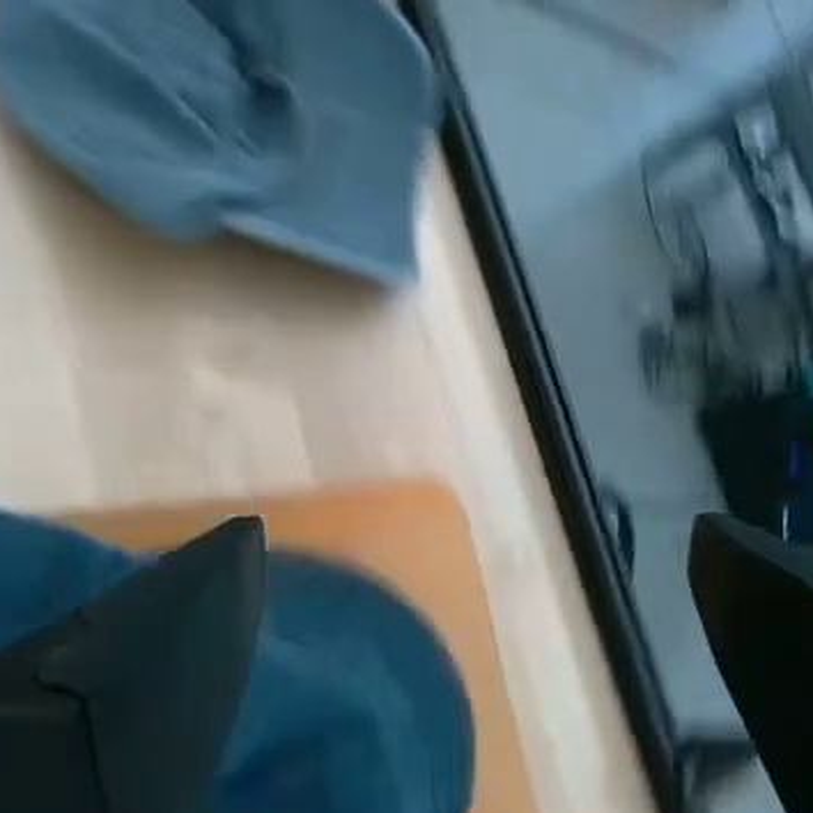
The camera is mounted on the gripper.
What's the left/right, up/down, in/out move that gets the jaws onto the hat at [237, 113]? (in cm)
8.8 left, 6.8 up, 27.9 forward
